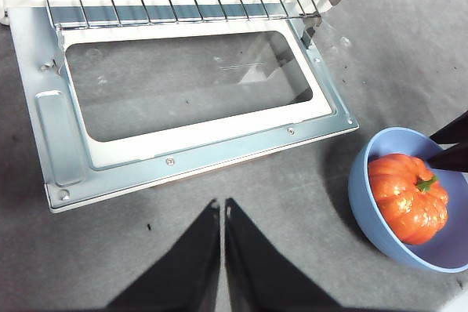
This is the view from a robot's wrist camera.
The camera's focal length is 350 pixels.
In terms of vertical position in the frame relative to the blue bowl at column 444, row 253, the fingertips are further up.
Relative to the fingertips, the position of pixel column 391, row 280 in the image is lower.
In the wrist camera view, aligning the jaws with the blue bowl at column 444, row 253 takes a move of 201 mm right and 154 mm down.
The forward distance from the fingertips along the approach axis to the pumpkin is 168 mm.
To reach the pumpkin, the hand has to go right.
